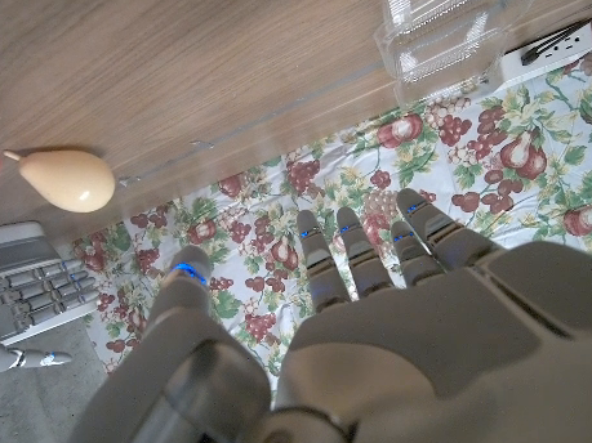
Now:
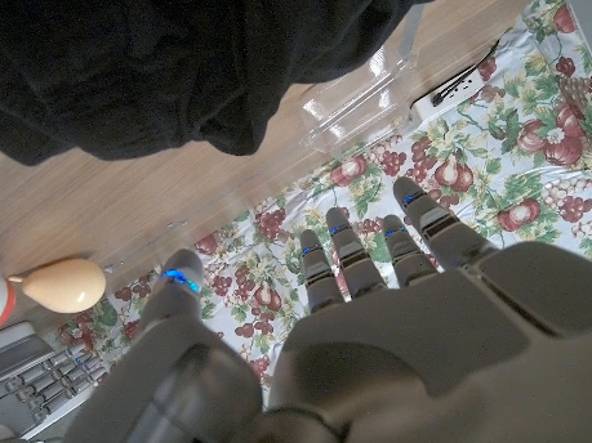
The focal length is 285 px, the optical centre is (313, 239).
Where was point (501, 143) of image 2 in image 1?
[591, 128]
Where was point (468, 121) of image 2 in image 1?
[556, 95]
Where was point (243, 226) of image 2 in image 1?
[271, 172]
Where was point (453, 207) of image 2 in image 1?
[513, 195]
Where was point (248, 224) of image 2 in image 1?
[277, 171]
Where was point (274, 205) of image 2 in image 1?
[308, 155]
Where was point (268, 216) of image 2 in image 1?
[300, 167]
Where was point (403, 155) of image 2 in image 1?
[467, 123]
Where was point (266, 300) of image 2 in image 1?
[282, 257]
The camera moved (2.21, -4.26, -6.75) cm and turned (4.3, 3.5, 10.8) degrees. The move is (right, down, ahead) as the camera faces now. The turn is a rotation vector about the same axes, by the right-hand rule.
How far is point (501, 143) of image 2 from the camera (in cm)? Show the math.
Match in image 1: (591, 128)
Lens distortion: small, but non-square pixels can throw off triangulation
Depth by eye ~ 67.9 cm
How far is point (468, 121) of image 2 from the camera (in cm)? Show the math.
Match in image 1: (556, 95)
Lens distortion: small, but non-square pixels can throw off triangulation
Depth by eye ~ 68.7 cm
